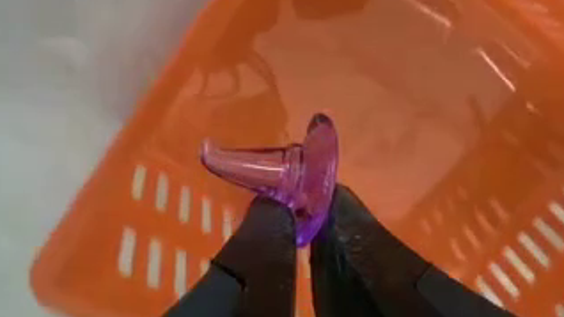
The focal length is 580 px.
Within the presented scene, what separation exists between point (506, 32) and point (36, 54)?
0.416 ft

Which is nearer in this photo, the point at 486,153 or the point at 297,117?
the point at 297,117

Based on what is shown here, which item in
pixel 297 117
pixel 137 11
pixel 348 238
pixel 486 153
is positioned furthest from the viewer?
pixel 486 153

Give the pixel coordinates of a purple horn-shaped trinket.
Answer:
[282, 172]

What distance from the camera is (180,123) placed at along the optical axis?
0.511 ft

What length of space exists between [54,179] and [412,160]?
10.6cm

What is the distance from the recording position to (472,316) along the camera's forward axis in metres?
0.066

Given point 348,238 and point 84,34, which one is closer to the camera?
point 348,238

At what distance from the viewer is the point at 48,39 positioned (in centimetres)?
14.2

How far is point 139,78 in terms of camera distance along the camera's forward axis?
0.151m

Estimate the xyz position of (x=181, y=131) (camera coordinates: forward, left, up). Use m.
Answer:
(0.157, 0.027, 0.007)

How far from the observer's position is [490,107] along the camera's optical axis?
0.573 ft

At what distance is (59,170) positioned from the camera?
0.160 meters

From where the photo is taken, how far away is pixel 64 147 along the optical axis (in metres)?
0.157

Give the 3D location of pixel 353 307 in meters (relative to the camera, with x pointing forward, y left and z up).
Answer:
(0.079, -0.010, -0.020)

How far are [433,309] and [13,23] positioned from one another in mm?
121

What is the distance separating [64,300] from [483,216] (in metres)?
0.138

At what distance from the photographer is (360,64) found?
0.521 feet
